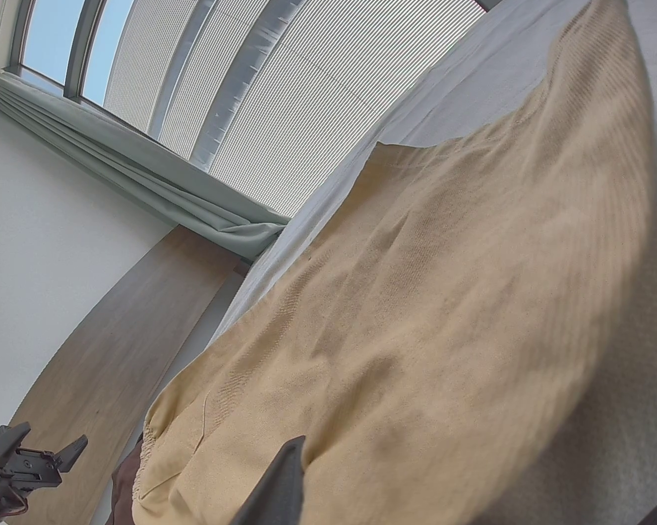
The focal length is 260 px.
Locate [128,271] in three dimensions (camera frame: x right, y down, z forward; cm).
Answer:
(-86.8, 1.1, 94.0)

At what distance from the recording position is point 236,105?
1.012m

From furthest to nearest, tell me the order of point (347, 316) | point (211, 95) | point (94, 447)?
point (211, 95) → point (94, 447) → point (347, 316)

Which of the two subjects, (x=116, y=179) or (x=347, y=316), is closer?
(x=347, y=316)

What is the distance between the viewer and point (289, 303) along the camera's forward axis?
0.205 m

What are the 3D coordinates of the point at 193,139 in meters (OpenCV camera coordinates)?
(-0.636, -0.616, 1.114)

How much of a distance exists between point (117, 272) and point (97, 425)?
658 millimetres

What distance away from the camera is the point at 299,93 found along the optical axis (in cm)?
95.5

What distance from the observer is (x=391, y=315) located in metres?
0.097

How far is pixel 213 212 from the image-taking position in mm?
1167

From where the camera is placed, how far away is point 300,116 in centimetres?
100.4

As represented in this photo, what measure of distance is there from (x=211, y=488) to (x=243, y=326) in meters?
0.189

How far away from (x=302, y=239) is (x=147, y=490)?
420mm

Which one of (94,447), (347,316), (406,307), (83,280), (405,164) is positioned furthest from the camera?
(83,280)

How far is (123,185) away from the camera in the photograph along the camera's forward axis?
42.13 inches

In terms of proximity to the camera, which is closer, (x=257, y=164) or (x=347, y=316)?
(x=347, y=316)

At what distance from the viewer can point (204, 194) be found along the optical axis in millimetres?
1135

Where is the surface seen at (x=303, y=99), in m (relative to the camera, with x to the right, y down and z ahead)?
(-0.091, -0.658, 0.967)

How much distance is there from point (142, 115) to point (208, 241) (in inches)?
30.80

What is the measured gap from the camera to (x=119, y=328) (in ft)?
2.547

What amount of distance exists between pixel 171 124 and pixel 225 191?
18.40 inches

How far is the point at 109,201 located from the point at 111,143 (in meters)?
0.307

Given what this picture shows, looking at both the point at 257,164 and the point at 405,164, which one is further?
the point at 257,164
